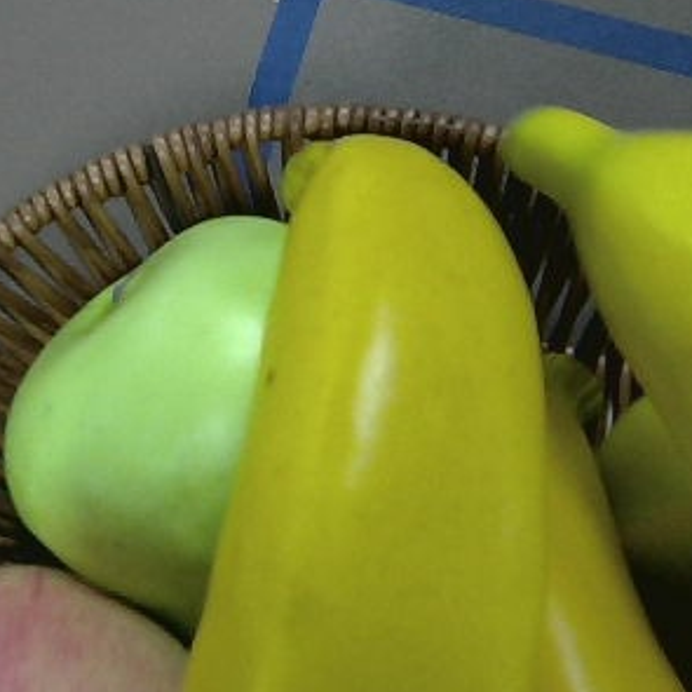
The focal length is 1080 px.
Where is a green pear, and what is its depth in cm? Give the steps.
Position in the image: (132, 406)
Opposite edges: (87, 579), (173, 238)
Span in the image = sqrt((173 - 87)^2 + (579 - 238)^2) = 352 px
Physical span: about 6.3 cm
Distance = focal length * physical span / span in the image = 1080 * 6.3 / 352 = 19.3 cm
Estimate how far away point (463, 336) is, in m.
0.126
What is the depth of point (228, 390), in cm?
17.9
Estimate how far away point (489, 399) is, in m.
0.122
